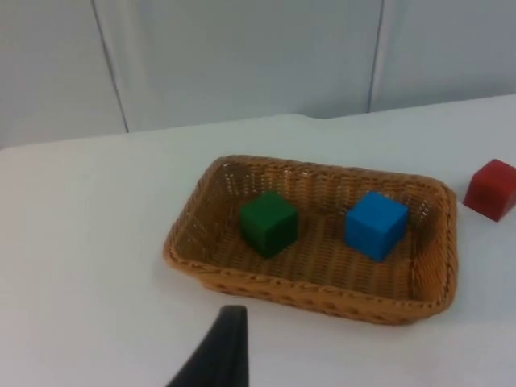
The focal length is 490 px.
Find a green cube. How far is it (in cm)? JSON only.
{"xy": [268, 224], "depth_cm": 53.6}
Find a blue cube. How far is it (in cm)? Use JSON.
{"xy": [375, 224], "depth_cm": 52.8}
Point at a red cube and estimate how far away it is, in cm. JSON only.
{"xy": [493, 188], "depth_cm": 58.9}
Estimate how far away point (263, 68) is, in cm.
74.8
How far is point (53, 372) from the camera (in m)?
0.484
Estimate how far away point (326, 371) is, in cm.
47.5
